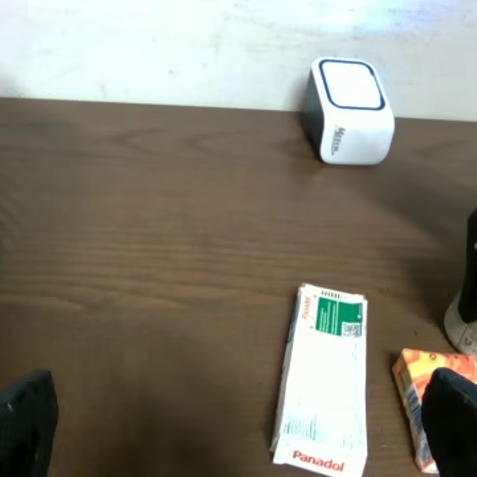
Input: From the fingertips, how far forward (along the gripper axis) is the white Panadol box at (321,422), in meters?
Output: 0.111 metres
Input: Say whether the white Panadol box at (321,422) is left of the gripper. Yes or no?
Output: no
Input: What is the up/down distance the TCP must travel in the tool frame to align with the white Panadol box at (321,422), in meters?
Output: 0.138 metres down
